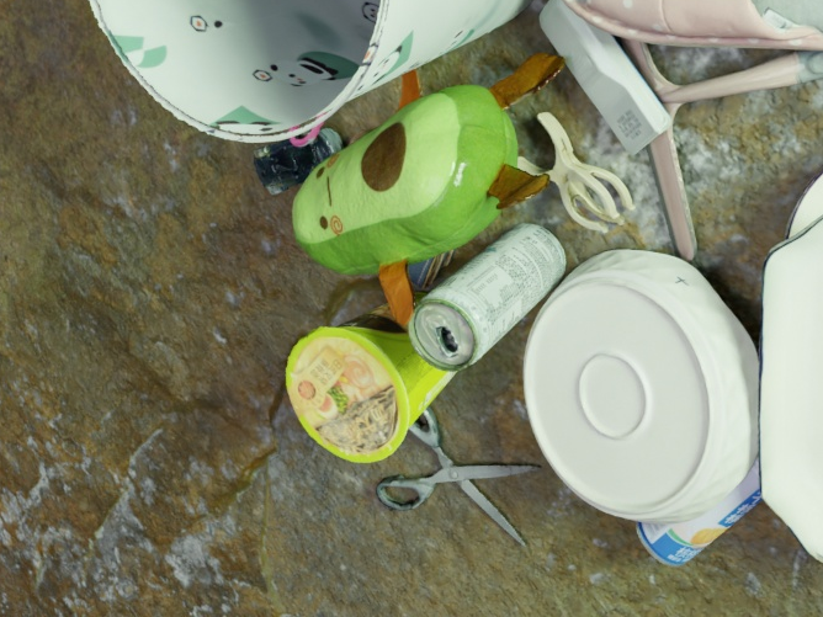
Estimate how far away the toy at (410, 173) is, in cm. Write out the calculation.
Opposite edges: (336, 271), (554, 55)
Actual size ≈ 22.0 cm
Size in pixels = sqrt((554 - 336)^2 + (271 - 55)^2) = 307 px
Focal length ≈ 1130 px
Distance from the camera = focal length * actual size / size in pixels = 1130 * 22.0 / 307 = 81.0 cm
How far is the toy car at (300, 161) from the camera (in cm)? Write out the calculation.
Opposite edges: (258, 176), (341, 136)
Actual size ≈ 7.8 cm
Size in pixels = sqrt((341 - 258)^2 + (176 - 136)^2) = 92 px
Distance from the camera = focal length * actual size / size in pixels = 1130 * 7.8 / 92 = 95.8 cm
